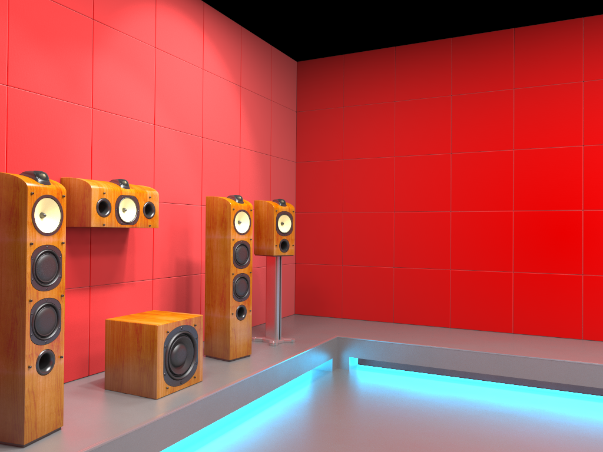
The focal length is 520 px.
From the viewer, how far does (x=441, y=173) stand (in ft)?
14.8

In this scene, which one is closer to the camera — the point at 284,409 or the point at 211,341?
the point at 284,409

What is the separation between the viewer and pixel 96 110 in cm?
295

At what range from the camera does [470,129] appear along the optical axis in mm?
4418

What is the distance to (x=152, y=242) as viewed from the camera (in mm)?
3358

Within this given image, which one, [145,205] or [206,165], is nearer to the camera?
[145,205]

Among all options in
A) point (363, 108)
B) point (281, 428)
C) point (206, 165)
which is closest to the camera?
point (281, 428)

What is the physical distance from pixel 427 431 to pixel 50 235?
83.2 inches

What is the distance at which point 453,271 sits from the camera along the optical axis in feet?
14.7

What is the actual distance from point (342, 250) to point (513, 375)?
1.93 metres

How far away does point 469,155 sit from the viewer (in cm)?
442

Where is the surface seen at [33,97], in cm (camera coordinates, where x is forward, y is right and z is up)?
(260, -134, 64)

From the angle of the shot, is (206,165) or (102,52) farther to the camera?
(206,165)

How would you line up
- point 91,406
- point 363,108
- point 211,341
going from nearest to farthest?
point 91,406 → point 211,341 → point 363,108

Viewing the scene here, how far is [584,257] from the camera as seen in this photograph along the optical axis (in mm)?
4026

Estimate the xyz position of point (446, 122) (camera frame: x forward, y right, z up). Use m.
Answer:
(4.51, 1.25, 0.89)

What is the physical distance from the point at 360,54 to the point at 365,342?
264cm

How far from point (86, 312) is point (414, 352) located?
2251 mm

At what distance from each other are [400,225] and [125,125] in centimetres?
255

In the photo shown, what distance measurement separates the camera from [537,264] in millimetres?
4177

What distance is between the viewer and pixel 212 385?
9.08 ft

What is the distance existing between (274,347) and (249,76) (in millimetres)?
2242

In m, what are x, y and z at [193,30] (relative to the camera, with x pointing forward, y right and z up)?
(3.73, -0.77, 1.40)
